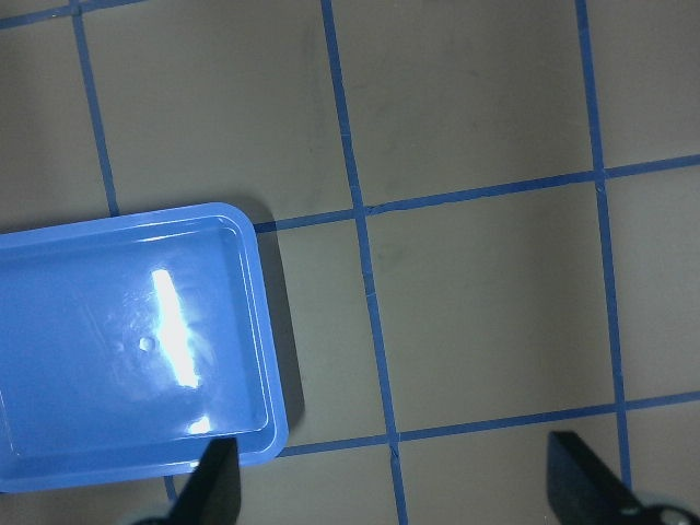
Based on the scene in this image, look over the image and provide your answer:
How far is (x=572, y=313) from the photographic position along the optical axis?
51.7 centimetres

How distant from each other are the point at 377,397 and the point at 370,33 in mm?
364

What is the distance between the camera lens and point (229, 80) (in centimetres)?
49.2

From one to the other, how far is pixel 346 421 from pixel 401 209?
23.0cm

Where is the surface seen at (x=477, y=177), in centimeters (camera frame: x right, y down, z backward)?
(12.4, -8.5, -50.0)

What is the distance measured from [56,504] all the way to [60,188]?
0.34 m

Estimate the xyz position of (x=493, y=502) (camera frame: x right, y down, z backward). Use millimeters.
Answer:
(153, 257, -546)

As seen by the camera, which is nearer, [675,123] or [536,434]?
[675,123]

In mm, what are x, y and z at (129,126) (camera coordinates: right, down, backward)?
(-219, -136, -500)

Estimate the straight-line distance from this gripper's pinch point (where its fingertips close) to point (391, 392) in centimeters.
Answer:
38.0

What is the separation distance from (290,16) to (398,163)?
173 millimetres

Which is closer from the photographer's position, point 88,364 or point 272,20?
point 272,20

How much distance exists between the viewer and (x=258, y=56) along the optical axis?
0.49 m

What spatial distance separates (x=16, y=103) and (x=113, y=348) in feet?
0.86

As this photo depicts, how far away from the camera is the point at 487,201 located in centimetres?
50.3

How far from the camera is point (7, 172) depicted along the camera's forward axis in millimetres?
508

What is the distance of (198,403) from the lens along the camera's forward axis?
0.53m

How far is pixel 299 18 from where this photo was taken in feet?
1.59

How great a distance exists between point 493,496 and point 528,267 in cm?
25.0

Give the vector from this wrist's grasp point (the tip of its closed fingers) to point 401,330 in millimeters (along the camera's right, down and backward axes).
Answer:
(40, 11, -362)

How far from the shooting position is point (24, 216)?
514 mm

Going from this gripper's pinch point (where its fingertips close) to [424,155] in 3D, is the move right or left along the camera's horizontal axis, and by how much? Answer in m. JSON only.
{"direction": "right", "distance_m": 0.060}

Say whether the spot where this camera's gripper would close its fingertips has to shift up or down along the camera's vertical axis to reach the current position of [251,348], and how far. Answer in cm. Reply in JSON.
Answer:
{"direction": "down", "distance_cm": 2.9}

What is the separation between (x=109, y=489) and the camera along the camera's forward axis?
0.55m
